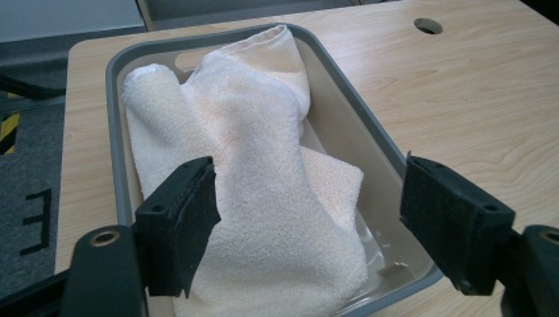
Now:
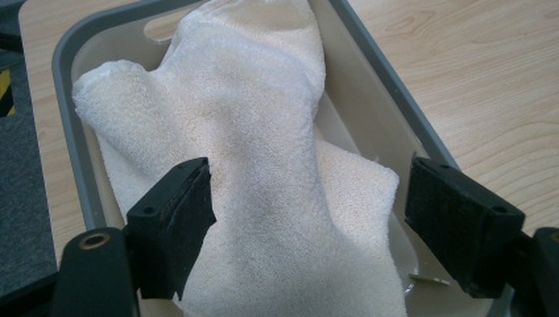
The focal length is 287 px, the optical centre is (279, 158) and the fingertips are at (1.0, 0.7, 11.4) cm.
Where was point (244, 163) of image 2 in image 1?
[244, 148]
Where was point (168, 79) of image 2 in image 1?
[190, 91]
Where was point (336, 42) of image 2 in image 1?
[319, 82]
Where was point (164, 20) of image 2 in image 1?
[191, 56]
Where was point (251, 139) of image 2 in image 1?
[251, 130]
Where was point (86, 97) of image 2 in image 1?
[136, 82]
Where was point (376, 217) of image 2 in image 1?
[345, 201]
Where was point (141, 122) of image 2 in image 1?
[173, 103]
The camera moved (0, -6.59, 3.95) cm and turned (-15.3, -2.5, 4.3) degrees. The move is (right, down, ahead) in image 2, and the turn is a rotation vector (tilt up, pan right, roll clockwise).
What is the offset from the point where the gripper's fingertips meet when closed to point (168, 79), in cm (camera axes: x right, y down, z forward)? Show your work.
Same point in image 1: (190, 91)
Lens distortion: small
Corrected for the turn = (190, 91) rotated by (15.3, 2.5, -4.3) degrees = (187, 12)
Parallax in y = 12 - 79 = -67 px
Pixels from centre = 12 - 158 = -146 px
Depth = (focal length · move down - pixels from centre · move ahead) / parallax = (287 · (-6.59) - (-146) · 3.95) / (-67) = (-1891.33 - (-576.7)) / (-67) = -1314.63 / (-67) = 19.6 cm
Right of the camera = (x - centre x) · depth / focal length = (168 - 279) · 19.6 / 287 = -7.6 cm
Down from the camera = (y - centre y) · depth / focal length = (79 - 158) · 19.6 / 287 = -5.4 cm
From the fingertips = (right, down, depth) - fingertips = (-7.6, -5.4, 19.6) - (1.0, 0.7, 11.4) = (-8.6, -6.1, 8.2) cm
Would the fingertips close on that exact spot? no
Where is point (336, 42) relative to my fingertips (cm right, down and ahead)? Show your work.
Same point in image 1: (319, 82)
Lens distortion: small
Corrected for the turn = (319, 82) rotated by (15.3, 2.5, -4.3) degrees = (328, -13)
Parallax in y = -13 - 42 = -55 px
Pixels from centre = -13 - 158 = -171 px
Depth = (focal length · move down - pixels from centre · move ahead) / parallax = (287 · (-6.59) - (-171) · 3.95) / (-55) = (-1891.33 - (-675.45)) / (-55) = -1215.88 / (-55) = 22.1 cm
Right of the camera = (x - centre x) · depth / focal length = (336 - 279) · 22.1 / 287 = 4.4 cm
Down from the camera = (y - centre y) · depth / focal length = (42 - 158) · 22.1 / 287 = -8.9 cm
From the fingertips = (right, down, depth) - fingertips = (4.4, -8.9, 22.1) - (1.0, 0.7, 11.4) = (3.4, -9.6, 10.7) cm
Would the fingertips close on that exact spot? no
